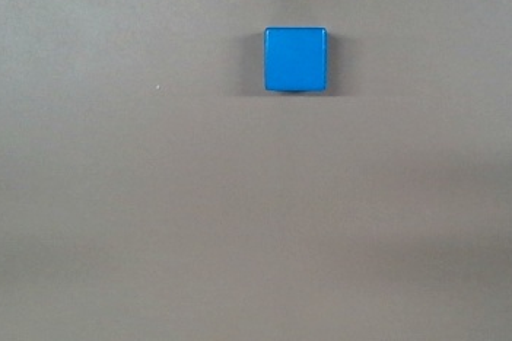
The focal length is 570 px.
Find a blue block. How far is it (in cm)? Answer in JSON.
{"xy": [293, 50], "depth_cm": 45.4}
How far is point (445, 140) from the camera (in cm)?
51.1
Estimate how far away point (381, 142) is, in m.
0.512
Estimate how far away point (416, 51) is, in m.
0.496
